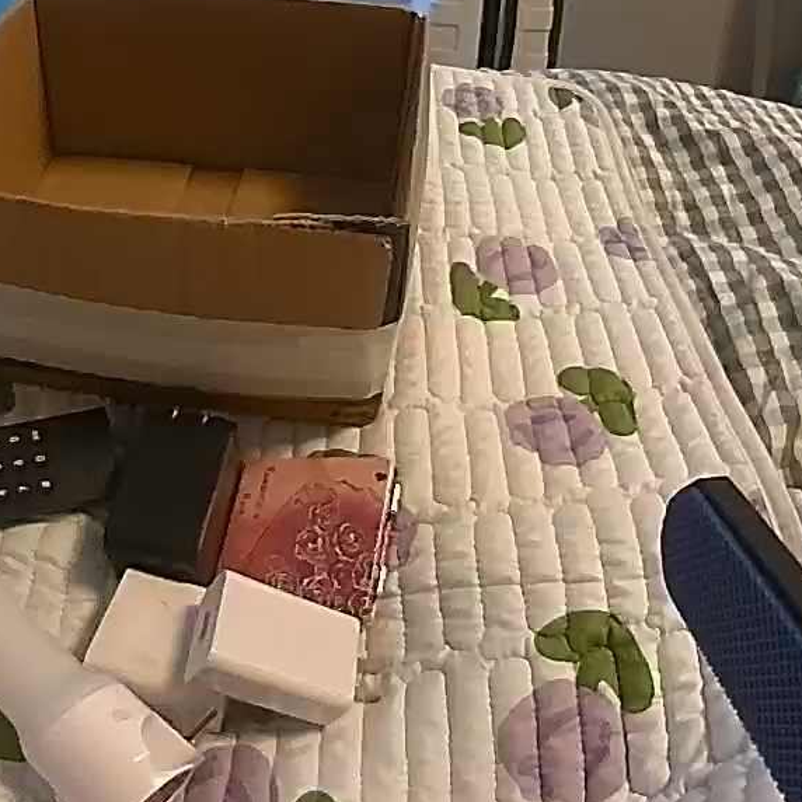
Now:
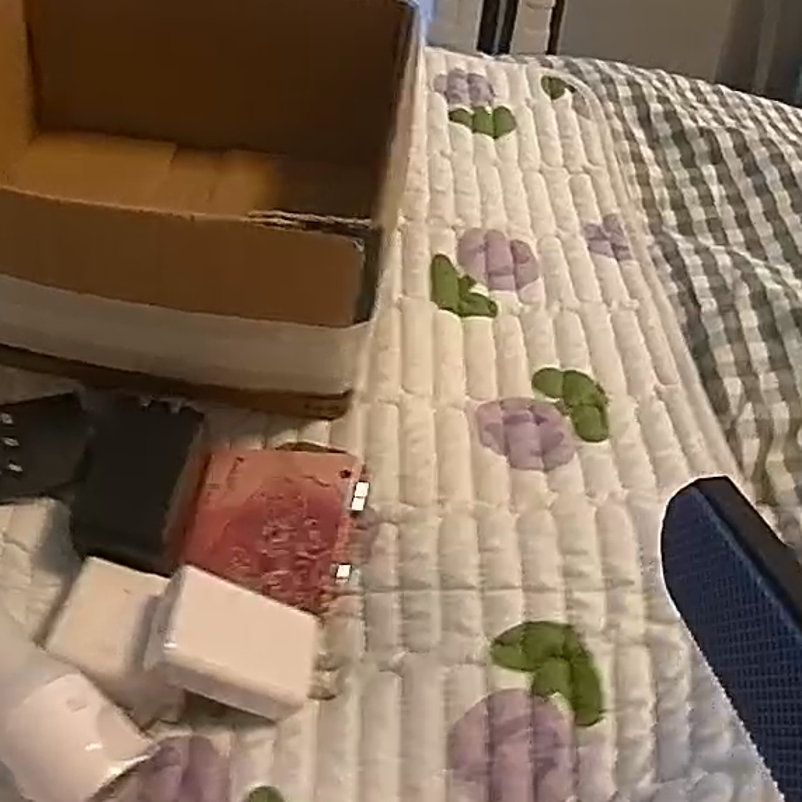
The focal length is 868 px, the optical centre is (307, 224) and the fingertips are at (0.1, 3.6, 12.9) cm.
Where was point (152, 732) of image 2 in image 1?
[196, 742]
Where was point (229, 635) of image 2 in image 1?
[270, 639]
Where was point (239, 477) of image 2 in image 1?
[271, 485]
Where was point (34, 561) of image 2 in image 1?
[68, 577]
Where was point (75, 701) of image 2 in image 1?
[118, 713]
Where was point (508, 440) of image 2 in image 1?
[538, 439]
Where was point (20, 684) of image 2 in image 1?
[58, 699]
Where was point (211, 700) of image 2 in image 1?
[254, 706]
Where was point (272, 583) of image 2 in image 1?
[312, 588]
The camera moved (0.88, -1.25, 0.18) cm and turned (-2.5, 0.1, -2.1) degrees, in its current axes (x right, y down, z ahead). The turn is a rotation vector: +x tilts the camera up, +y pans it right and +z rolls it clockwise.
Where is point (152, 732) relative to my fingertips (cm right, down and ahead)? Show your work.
Match in image 1: (196, 742)
Lens distortion: large, but it has little effect on this depth
Without the rotation = (196, 742) rotated by (2.5, -0.1, 2.1) degrees = (179, 688)
Shift in y = 688 - 732 = -44 px
Pixels from centre = 688 - 224 = 464 px
Depth = (focal length · move down - pixels from centre · move ahead) / shift = (868 · (-1.25) - 464 · 0.18) / (-44) = (-1085 - 83.52) / (-44) = -1168.52 / (-44) = 26.6 cm
Right of the camera ≈ -5.5 cm
Down from the camera ≈ 18.0 cm
Offset = (right, down, depth) - fingertips = (-5.5, 18.0, 26.6) - (0.1, 3.6, 12.9) = (-5.6, 14.4, 13.7) cm
Would closing now pinch that exact spot? no
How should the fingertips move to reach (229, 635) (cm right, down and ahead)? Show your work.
Match in image 1: (270, 639)
Lens distortion: large, but it has little effect on this depth
Without the rotation = (270, 639) rotated by (2.5, -0.1, 2.1) degrees = (255, 592)
Shift in y = 592 - 635 = -43 px
Pixels from centre = 592 - 224 = 368 px
Depth = (focal length · move down - pixels from centre · move ahead) / shift = (868 · (-1.25) - 368 · 0.18) / (-43) = (-1085 - 66.24) / (-43) = -1151.24 / (-43) = 26.8 cm
Right of the camera ≈ -2.6 cm
Down from the camera ≈ 13.9 cm
Offset = (right, down, depth) - fingertips = (-2.6, 13.9, 26.8) - (0.1, 3.6, 12.9) = (-2.7, 10.3, 13.9) cm
Would closing now pinch that exact spot? no
